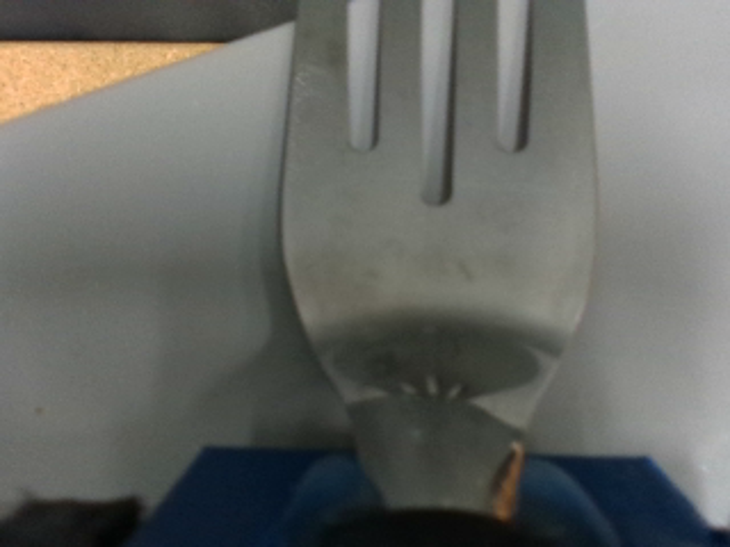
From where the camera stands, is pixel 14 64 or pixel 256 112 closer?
pixel 256 112

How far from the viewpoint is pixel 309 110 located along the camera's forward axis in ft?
0.307

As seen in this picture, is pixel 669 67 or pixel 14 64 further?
pixel 14 64

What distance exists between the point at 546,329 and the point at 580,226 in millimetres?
15

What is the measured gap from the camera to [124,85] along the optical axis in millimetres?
104

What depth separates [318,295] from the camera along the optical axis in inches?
3.43

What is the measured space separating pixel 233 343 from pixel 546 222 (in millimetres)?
44

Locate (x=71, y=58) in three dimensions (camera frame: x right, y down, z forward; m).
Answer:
(-0.157, -0.111, 0.363)

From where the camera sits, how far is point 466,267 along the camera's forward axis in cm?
8.7

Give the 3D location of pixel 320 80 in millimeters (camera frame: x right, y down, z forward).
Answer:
(-8, -26, 95)

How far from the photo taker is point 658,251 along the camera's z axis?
3.73 inches

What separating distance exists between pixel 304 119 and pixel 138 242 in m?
0.029

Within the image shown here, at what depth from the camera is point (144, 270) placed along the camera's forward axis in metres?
0.096

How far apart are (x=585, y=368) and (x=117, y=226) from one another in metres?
0.066

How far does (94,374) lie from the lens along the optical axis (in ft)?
0.304

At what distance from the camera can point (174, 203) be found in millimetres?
99

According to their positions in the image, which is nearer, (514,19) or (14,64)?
(514,19)

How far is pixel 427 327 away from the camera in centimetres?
8.4

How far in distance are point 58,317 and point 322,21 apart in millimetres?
54

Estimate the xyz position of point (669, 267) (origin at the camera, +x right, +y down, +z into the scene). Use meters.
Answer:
(0.039, -0.001, 0.094)

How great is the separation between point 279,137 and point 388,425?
4.8 cm
